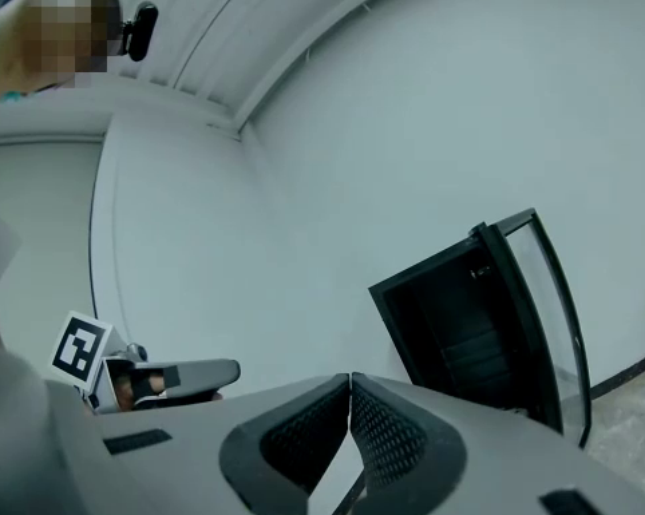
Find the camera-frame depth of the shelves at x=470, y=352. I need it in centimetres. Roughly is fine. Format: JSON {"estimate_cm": 64}
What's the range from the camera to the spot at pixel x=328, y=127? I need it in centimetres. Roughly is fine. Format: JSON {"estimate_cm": 120}
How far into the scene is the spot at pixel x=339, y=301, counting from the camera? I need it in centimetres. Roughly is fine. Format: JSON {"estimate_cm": 117}
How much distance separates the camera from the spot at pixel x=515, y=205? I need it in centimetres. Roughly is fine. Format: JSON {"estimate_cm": 61}
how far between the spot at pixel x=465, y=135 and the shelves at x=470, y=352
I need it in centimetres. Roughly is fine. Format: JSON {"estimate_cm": 98}
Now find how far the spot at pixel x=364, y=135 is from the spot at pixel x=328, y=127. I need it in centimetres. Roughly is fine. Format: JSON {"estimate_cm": 29}
